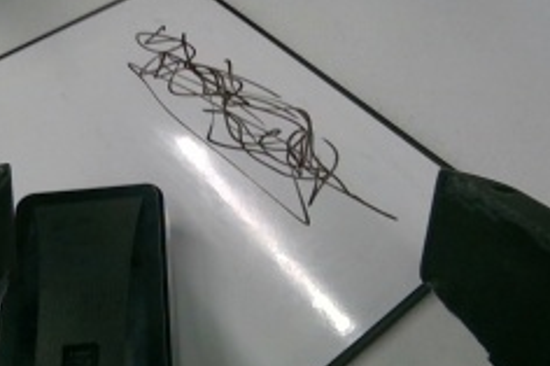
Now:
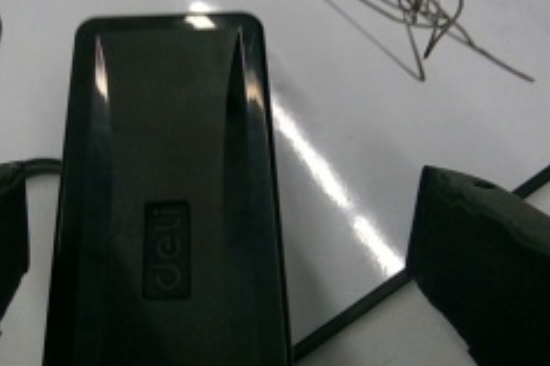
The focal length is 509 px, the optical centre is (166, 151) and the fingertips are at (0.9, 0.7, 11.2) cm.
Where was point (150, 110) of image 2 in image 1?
[70, 268]
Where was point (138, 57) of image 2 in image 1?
[62, 224]
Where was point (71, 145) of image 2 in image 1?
[6, 301]
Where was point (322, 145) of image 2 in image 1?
[227, 285]
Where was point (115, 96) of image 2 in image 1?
[43, 258]
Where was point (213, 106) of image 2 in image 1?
[120, 261]
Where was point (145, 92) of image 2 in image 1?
[67, 253]
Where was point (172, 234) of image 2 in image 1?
out of view
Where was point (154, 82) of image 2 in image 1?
[74, 245]
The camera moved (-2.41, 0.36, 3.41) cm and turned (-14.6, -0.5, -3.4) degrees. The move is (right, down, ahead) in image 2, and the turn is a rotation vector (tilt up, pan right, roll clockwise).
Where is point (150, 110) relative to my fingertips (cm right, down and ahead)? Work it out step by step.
Match in image 1: (70, 268)
Lens distortion: small
Corrected for the turn = (70, 268) rotated by (14.6, 0.5, 3.4) degrees = (74, 131)
Shift in x = 74 - 150 = -76 px
Pixels from centre = 74 - 166 = -92 px
Depth = (focal length * move right - pixels from centre * move ahead) / shift = (509 * (-2.41) - (-92) * 3.41) / (-76) = (-1226.69 - (-313.72)) / (-76) = -912.97 / (-76) = 12.0 cm
Right of the camera = (x - centre x) * depth / focal length = (150 - 166) * 12.0 / 509 = -0.4 cm
Down from the camera = (y - centre y) * depth / focal length = (110 - 151) * 12.0 / 509 = -1.0 cm
Offset = (right, down, depth) - fingertips = (-0.4, -1.0, 12.0) - (0.9, 0.7, 11.2) = (-1.3, -1.7, 0.8) cm
Between the fingers? maybe
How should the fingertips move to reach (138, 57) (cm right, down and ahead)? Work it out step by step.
Match in image 1: (62, 224)
Lens distortion: small
Corrected for the turn = (62, 224) rotated by (14.6, 0.5, 3.4) degrees = (67, 87)
Shift in x = 67 - 138 = -71 px
Pixels from centre = 67 - 166 = -99 px
Depth = (focal length * move right - pixels from centre * move ahead) / shift = (509 * (-2.41) - (-99) * 3.41) / (-71) = (-1226.69 - (-337.59)) / (-71) = -889.1 / (-71) = 12.5 cm
Right of the camera = (x - centre x) * depth / focal length = (138 - 166) * 12.5 / 509 = -0.7 cm
Down from the camera = (y - centre y) * depth / focal length = (57 - 151) * 12.5 / 509 = -2.3 cm
Offset = (right, down, depth) - fingertips = (-0.7, -2.3, 12.5) - (0.9, 0.7, 11.2) = (-1.6, -3.0, 1.3) cm
Between the fingers? no
